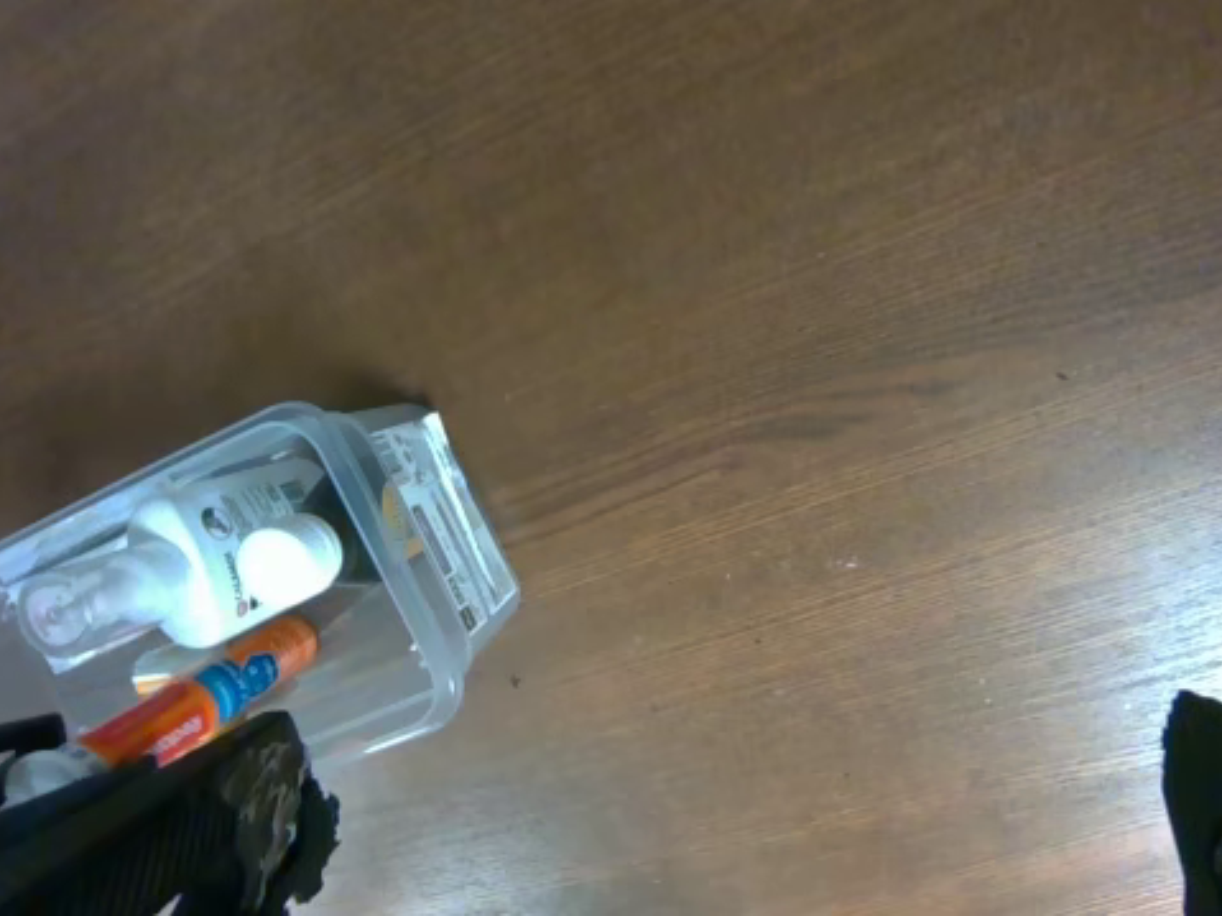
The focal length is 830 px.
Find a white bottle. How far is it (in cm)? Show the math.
Location: (190, 585)
Endpoints: (25, 629), (325, 521)
Size in pixels = √((325 − 25)² + (629 − 521)²) = 319 px
Real size ≈ 11.2 cm
Distance from the camera = focal length × real size ÷ size in pixels = 830 × 11.2 ÷ 319 = 29.1 cm
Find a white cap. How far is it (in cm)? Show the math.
Location: (292, 554)
Endpoints: (243, 584), (338, 536)
Size in pixels = √((338 − 243)² + (584 − 536)²) = 106 px
Real size ≈ 3.6 cm
Distance from the camera = focal length × real size ÷ size in pixels = 830 × 3.6 ÷ 106 = 28.2 cm
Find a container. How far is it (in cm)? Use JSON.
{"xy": [21, 685], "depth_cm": 46.7}
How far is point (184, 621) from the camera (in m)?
0.31
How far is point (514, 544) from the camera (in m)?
0.40
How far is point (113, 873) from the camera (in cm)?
6.4
